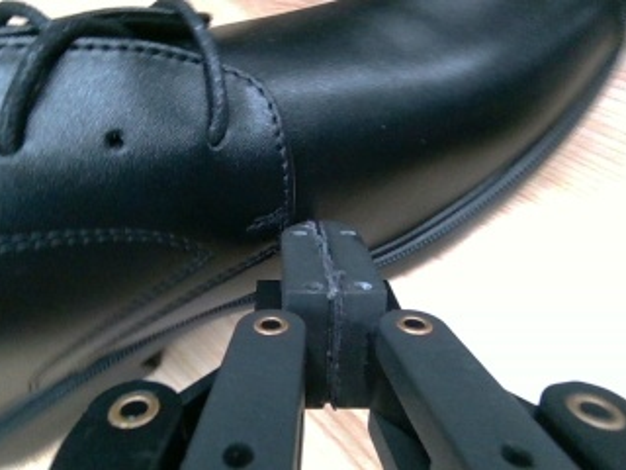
Prompt: I want to know how far the shoe at pixel (112, 177) is from the camera. (Unit: m) Return JSON.
Response: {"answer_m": 0.077}

Prompt: Figure out whether the spot at (300, 341) or the spot at (390, 212) is nearer the camera. Return JSON.
Response: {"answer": "spot at (300, 341)"}

Prompt: Is the spot at (270, 271) farther from the camera than the spot at (493, 194)? Return JSON.
Response: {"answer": false}

Prompt: Am I right that the spot at (85, 367) is closer to the camera than the spot at (400, 153), or not? Return JSON.
Response: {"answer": true}

Prompt: Can you tell if the spot at (370, 237) is more than 0.2m away from the camera? Return JSON.
Response: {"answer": false}

Prompt: How far do you reckon the shoe at pixel (112, 177) is from the spot at (270, 271) in m? Return JSON.
Response: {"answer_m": 0.046}

